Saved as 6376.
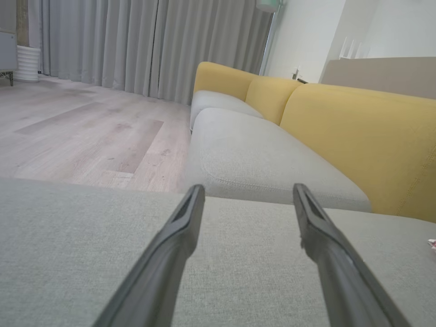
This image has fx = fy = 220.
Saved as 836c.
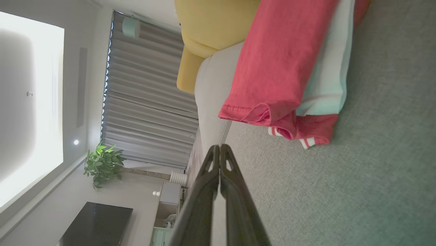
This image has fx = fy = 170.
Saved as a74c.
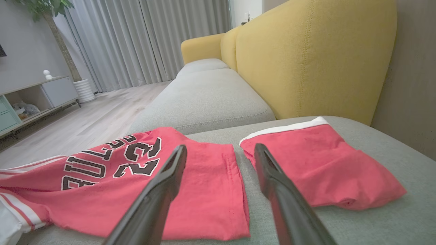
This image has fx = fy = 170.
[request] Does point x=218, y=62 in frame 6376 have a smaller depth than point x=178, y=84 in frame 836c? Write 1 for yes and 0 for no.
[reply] 0
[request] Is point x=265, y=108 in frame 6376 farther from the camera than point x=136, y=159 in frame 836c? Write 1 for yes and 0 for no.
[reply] 0
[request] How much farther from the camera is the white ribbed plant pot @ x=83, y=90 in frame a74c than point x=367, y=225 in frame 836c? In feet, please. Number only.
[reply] 8.7
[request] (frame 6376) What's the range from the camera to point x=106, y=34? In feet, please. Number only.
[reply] 10.3
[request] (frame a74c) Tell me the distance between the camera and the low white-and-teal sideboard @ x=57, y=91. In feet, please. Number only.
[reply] 7.2
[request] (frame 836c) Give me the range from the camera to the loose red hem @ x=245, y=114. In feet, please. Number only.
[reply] 0.6
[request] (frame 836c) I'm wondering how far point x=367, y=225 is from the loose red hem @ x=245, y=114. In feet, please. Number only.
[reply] 0.4
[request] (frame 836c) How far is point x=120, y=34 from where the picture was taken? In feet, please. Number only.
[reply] 10.1
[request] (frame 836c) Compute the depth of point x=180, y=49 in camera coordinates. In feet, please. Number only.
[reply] 10.8
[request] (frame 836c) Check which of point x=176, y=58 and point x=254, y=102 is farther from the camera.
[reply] point x=176, y=58
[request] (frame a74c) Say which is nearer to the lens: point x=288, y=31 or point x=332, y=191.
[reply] point x=332, y=191
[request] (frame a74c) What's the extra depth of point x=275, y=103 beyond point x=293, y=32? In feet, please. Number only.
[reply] 0.6
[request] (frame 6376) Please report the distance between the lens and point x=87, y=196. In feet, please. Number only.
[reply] 1.1
